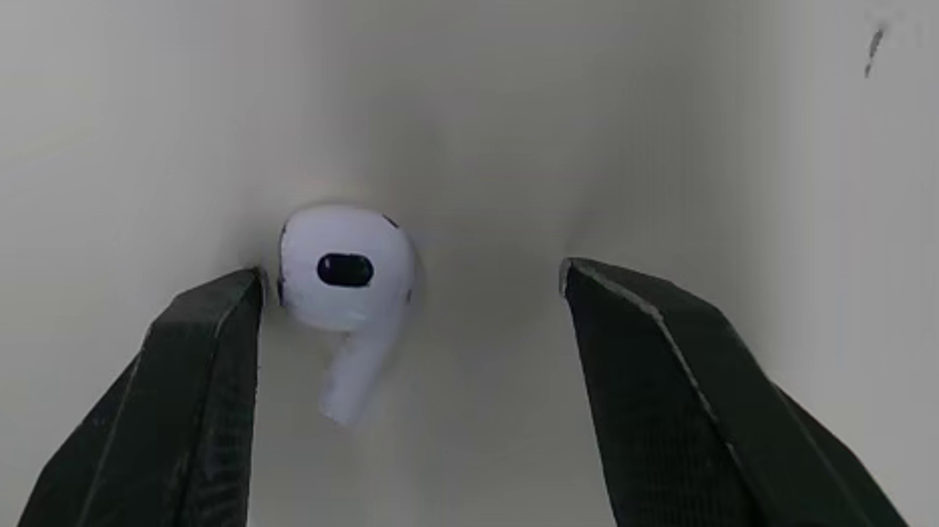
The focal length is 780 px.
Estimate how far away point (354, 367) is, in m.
0.103
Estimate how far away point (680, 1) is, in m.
0.092
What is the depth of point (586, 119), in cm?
9.6
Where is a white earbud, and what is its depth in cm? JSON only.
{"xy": [346, 268], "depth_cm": 9.8}
